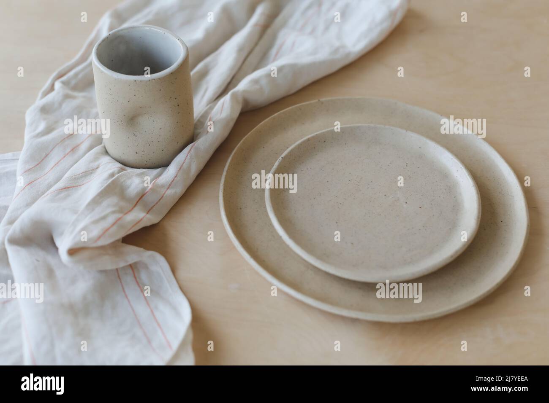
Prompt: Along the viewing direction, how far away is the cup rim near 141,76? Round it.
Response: Roughly 66 centimeters from the viewpoint.

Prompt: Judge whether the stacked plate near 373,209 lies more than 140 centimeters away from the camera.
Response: no

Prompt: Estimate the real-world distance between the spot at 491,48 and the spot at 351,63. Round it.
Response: The distance is about 16 centimeters.

